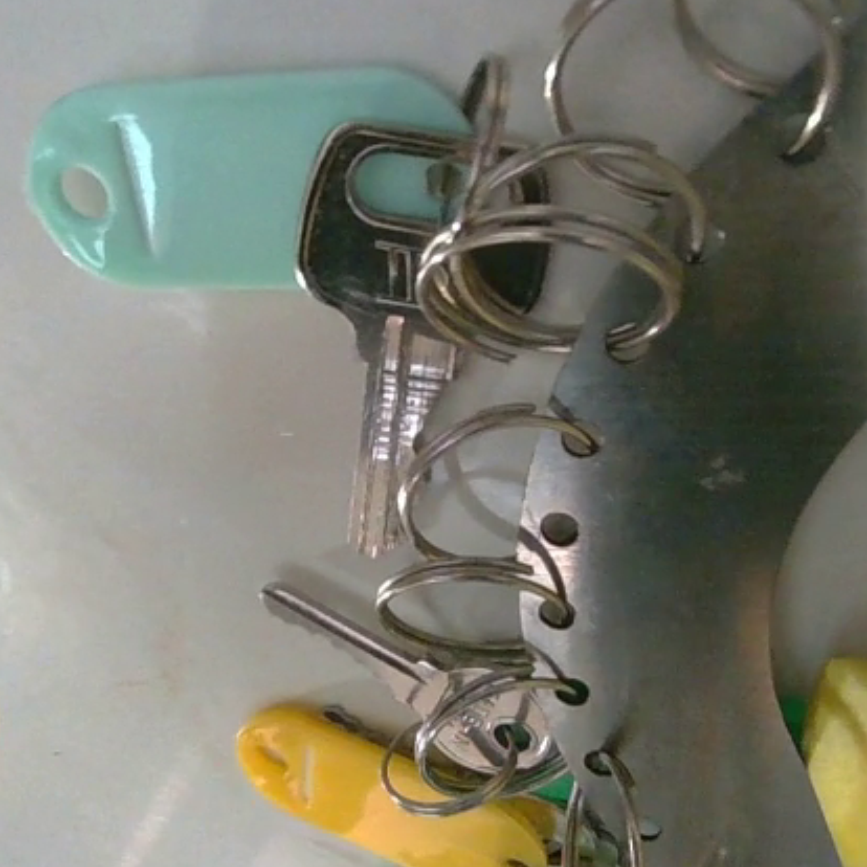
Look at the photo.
Query: Treating the image as a 2D array with row 0 at the bottom, is the yellow-tagged key at (348, 788) in a lower-numbered row than the mint-tagged key at (225, 170)?
Result: yes
Query: Would the mint-tagged key at (225, 170) have a smaller row number than the yellow-tagged key at (348, 788) in an image array where row 0 is the top?
Result: yes
